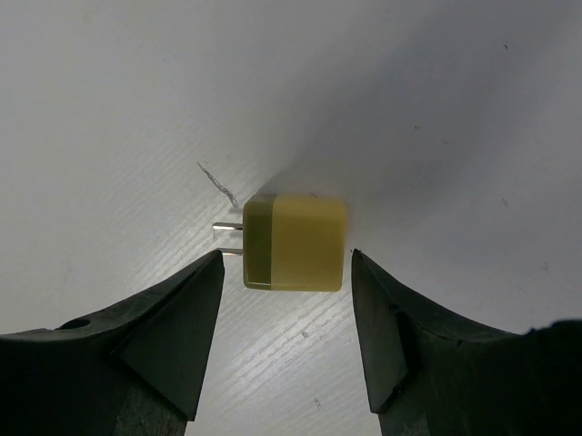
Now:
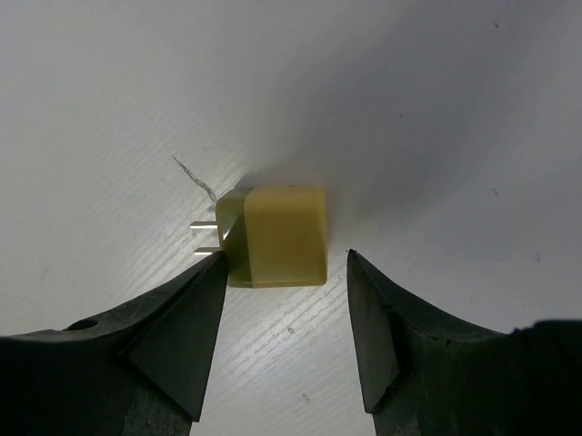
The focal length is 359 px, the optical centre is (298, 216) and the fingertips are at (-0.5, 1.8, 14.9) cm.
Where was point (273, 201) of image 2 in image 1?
[296, 207]
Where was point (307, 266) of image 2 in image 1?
[324, 271]
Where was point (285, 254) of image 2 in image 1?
[305, 258]
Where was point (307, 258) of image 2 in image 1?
[325, 264]
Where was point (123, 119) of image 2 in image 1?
[152, 127]
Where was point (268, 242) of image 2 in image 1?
[290, 246]
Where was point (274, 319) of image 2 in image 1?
[289, 322]
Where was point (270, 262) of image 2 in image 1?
[289, 266]
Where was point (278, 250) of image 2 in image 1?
[299, 254]
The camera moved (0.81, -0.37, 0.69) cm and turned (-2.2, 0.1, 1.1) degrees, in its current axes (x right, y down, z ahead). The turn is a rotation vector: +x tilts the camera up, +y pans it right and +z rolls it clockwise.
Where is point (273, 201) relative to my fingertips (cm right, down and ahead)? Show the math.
In image 1: (296, 207)
Lens distortion: small
Corrected for the turn = (296, 207) rotated by (2.2, -0.1, -1.1) degrees = (295, 193)
Parallax in x = 295 - 273 = 22 px
Pixels from centre = 295 - 298 = -3 px
Depth = (focal length * move right - pixels from centre * move ahead) / parallax = (359 * 0.81 - (-3) * 0.69) / 22 = (290.79 - (-2.07)) / 22 = 292.86 / 22 = 13.3 cm
Right of the camera = (x - centre x) * depth / focal length = (273 - 298) * 13.3 / 359 = -0.9 cm
Down from the camera = (y - centre y) * depth / focal length = (201 - 216) * 13.3 / 359 = -0.6 cm
From the fingertips = (right, down, depth) - fingertips = (-0.9, -0.6, 13.3) - (-0.5, 1.8, 14.9) = (-0.4, -2.4, -1.6) cm
Is that point where the fingertips would close? no
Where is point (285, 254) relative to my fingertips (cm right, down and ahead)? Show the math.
In image 1: (305, 258)
Lens distortion: small
Corrected for the turn = (305, 258) rotated by (2.2, -0.1, -1.1) degrees = (305, 244)
Parallax in x = 305 - 285 = 20 px
Pixels from centre = 305 - 298 = 7 px
Depth = (focal length * move right - pixels from centre * move ahead) / parallax = (359 * 0.81 - 7 * 0.69) / 20 = (290.79 - 4.83) / 20 = 285.96 / 20 = 14.3 cm
Right of the camera = (x - centre x) * depth / focal length = (285 - 298) * 14.3 / 359 = -0.5 cm
Down from the camera = (y - centre y) * depth / focal length = (254 - 216) * 14.3 / 359 = 1.5 cm
From the fingertips = (right, down, depth) - fingertips = (-0.5, 1.5, 14.3) - (-0.5, 1.8, 14.9) = (0.0, -0.3, -0.6) cm
Is that point where the fingertips would close? yes
